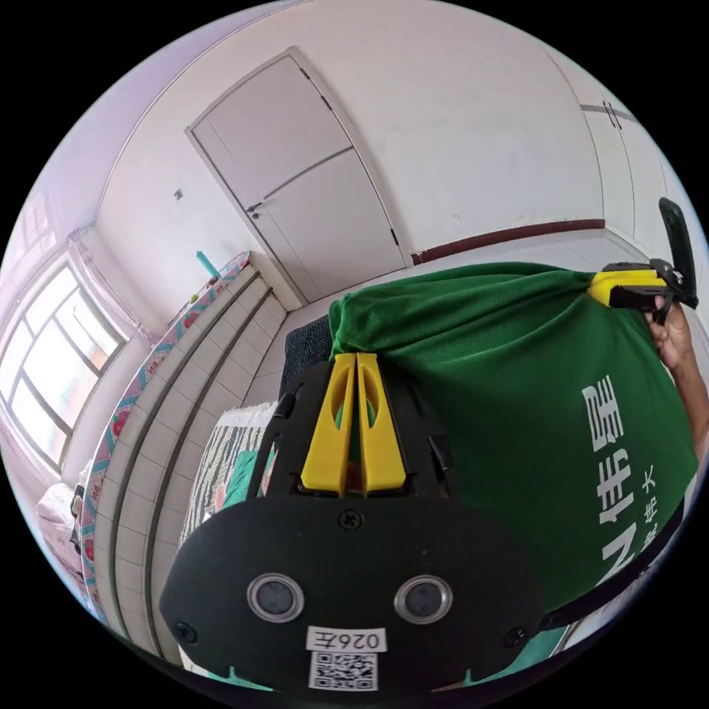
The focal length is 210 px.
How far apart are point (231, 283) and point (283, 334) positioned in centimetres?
66.1

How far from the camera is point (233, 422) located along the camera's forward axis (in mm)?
625

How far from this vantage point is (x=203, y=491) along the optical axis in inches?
18.79

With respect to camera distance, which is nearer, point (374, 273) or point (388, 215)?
point (388, 215)

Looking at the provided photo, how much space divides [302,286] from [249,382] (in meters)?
1.024

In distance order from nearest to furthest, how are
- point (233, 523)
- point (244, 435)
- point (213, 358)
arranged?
point (233, 523) < point (244, 435) < point (213, 358)

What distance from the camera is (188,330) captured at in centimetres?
113.0

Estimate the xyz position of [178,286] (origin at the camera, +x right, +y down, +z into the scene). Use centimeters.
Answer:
(-215.0, -89.1, 185.5)

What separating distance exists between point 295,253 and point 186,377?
133.5 centimetres

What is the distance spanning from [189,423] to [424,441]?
59.09 inches

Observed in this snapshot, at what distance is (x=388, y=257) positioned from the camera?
165.1 cm

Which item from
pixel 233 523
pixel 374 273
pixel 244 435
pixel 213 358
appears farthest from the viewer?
pixel 374 273

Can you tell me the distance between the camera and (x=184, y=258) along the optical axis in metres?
1.609

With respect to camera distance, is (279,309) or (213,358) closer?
(213,358)

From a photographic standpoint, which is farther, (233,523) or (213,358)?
(213,358)

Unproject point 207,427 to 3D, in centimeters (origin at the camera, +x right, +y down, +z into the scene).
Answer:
(-100.7, 44.6, 115.1)

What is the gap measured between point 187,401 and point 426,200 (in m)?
2.197

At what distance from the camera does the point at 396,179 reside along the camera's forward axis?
115.8cm

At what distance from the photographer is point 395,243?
1.550m

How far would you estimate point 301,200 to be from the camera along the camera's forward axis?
130.7 cm

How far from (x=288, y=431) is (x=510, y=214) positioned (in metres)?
2.107

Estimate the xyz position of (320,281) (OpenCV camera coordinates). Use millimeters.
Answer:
(-349, -751, 1872)

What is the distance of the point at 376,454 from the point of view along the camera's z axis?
0.070 m
